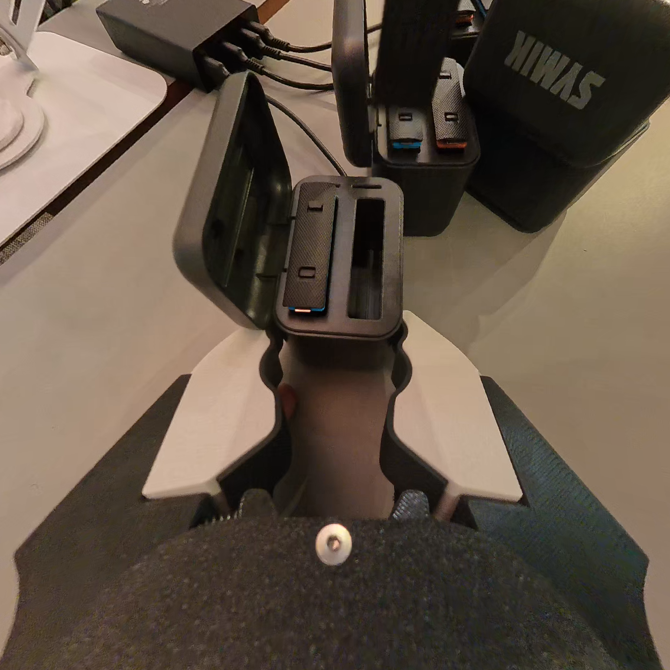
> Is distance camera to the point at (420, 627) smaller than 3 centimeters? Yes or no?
No
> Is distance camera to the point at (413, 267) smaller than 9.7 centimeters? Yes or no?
No
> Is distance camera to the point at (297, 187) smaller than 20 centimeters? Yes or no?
Yes
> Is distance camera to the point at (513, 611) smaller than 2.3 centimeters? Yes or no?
No
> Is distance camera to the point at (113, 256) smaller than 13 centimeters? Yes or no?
No
